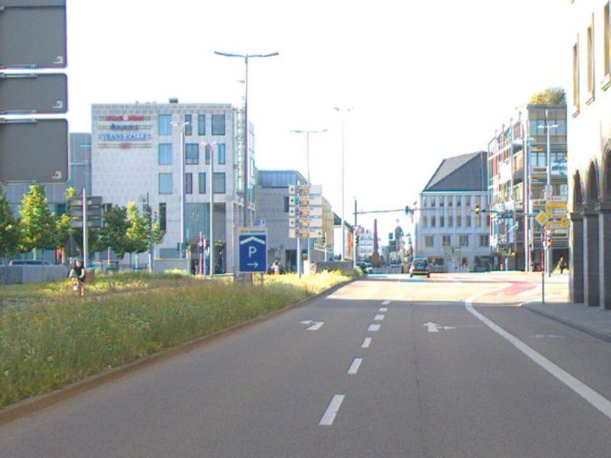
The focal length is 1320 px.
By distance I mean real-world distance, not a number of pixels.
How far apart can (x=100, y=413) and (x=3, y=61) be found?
5.69 m

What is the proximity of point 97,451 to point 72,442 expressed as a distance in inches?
22.9

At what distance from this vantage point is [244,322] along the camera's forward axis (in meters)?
30.5

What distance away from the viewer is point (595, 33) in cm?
4040

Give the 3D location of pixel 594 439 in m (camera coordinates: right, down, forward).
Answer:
(2.56, 1.79, 11.55)

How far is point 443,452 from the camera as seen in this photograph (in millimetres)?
10673

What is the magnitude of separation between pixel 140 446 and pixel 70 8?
7.93m

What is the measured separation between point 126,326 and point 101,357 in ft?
8.05

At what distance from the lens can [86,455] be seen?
10515 mm

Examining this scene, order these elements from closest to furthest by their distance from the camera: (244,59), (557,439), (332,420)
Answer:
(557,439)
(332,420)
(244,59)

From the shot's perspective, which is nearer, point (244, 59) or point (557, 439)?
point (557, 439)

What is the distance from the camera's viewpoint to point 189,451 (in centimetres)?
1073

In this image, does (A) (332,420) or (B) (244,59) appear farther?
(B) (244,59)

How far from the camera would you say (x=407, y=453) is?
10611mm

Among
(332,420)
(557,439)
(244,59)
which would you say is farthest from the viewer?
(244,59)

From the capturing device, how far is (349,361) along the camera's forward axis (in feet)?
68.7

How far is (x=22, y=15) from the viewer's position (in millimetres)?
17359

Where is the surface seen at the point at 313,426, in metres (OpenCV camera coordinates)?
(0.08, 1.76, 12.38)

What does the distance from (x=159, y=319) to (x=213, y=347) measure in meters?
1.68

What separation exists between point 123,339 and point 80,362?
261 cm

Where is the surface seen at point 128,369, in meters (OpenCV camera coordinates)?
(-2.34, 1.77, 17.74)

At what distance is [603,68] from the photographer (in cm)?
3833
